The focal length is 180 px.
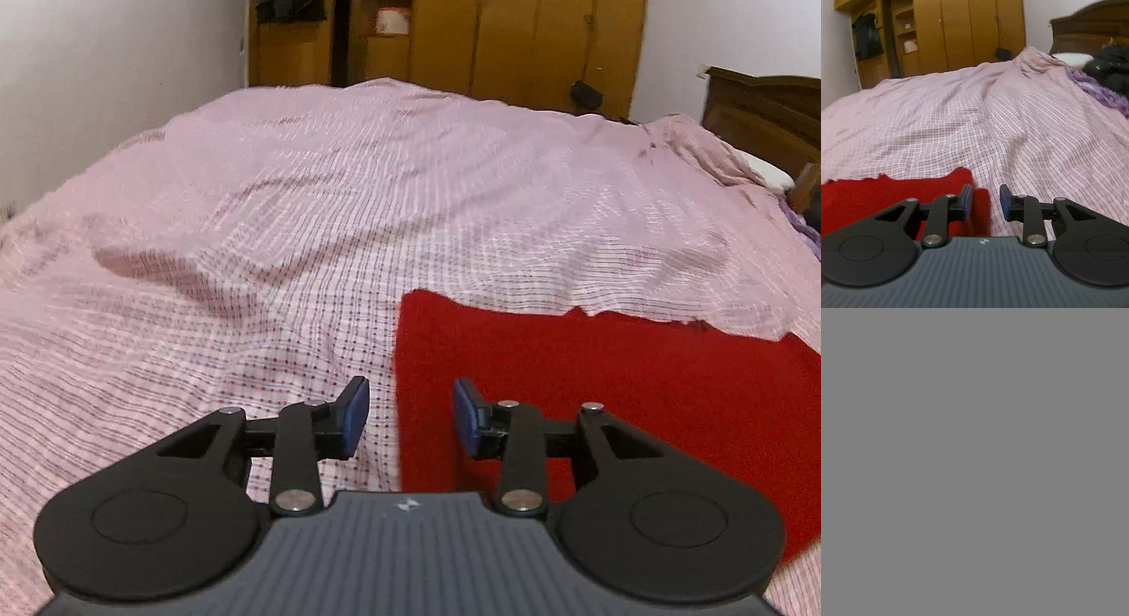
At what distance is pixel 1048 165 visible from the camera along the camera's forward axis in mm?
262

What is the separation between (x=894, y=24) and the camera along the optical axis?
2271mm

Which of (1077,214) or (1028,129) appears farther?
(1028,129)

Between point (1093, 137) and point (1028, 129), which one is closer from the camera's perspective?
point (1093, 137)

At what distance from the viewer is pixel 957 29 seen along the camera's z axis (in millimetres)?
2060

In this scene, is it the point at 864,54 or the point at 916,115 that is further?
the point at 864,54

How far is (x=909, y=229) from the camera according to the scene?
2.74 inches

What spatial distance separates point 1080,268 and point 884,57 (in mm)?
3311

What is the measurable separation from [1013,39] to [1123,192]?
8.894 ft

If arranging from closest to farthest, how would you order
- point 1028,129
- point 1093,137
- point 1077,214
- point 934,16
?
1. point 1077,214
2. point 1093,137
3. point 1028,129
4. point 934,16

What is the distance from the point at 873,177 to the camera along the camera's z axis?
28.4cm

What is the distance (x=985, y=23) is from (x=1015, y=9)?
1.740 feet

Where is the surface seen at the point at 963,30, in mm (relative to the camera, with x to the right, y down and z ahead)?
(-194, -1749, 2076)

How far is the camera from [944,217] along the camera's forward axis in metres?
0.075

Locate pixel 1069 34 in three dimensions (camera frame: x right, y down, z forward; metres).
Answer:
(0.788, -1.016, 1.080)

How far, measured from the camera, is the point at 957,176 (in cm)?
24.4

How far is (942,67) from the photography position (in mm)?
2355

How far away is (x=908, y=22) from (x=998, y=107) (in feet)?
10.070

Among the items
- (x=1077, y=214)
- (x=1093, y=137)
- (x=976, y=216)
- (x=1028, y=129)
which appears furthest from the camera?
(x=1028, y=129)

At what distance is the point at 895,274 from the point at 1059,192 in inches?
8.71

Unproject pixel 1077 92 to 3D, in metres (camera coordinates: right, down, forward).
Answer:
(0.306, -0.184, 0.445)

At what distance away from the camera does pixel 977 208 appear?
18.8 centimetres

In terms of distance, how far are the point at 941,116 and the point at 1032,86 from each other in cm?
32.4
